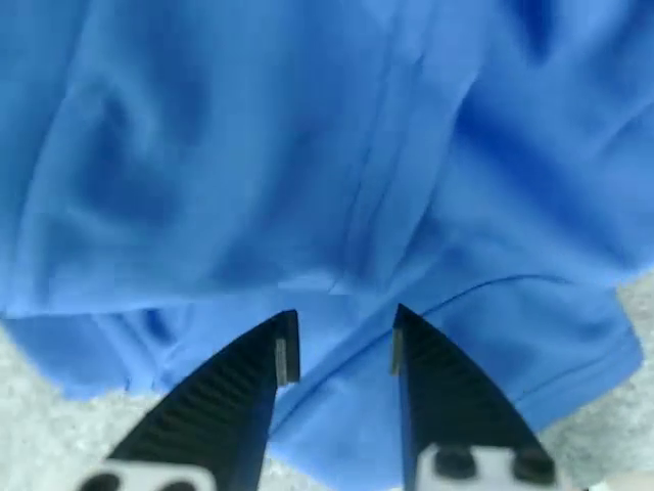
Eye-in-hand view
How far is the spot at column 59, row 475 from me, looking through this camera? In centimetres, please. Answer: Approx. 18.5 cm
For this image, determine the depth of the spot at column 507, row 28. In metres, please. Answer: Approx. 0.113 m
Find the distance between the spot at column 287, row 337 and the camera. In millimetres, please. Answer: Approx. 121 mm
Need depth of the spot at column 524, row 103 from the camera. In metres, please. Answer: Approx. 0.124 m
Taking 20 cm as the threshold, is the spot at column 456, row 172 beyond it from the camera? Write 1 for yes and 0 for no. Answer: 0
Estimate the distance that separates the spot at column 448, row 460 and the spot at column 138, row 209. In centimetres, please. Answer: Approx. 9.8 cm
